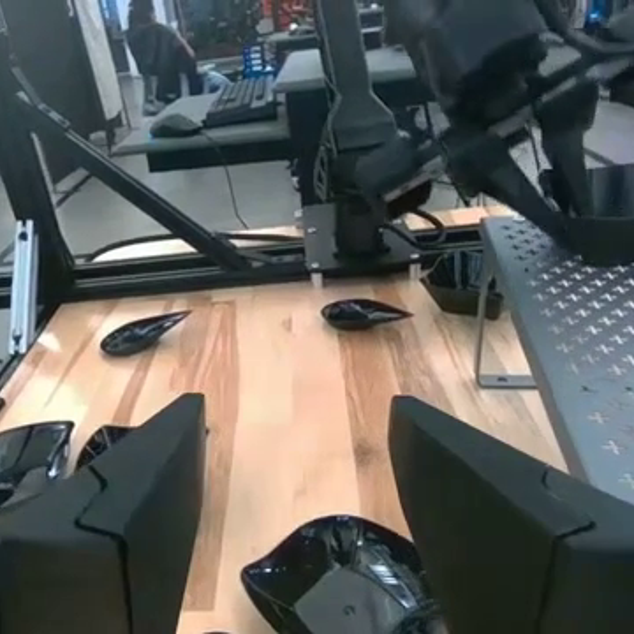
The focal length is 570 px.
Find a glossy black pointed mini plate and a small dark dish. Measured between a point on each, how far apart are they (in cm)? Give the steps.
Glossy black pointed mini plate: pixel (134, 337), depth ~ 59.6 cm
Small dark dish: pixel (351, 314), depth ~ 56.1 cm
Gap across the image ~ 22.0 cm
Depth gap = 59.6 - 56.1 = 3.5 cm
Distance = sqrt(gap across the image**2 + depth gap**2) = sqrt(22.0**2 + 3.5**2) = 22.3 cm
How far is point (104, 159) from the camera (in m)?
0.696
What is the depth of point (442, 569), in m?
0.084
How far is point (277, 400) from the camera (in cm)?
47.5
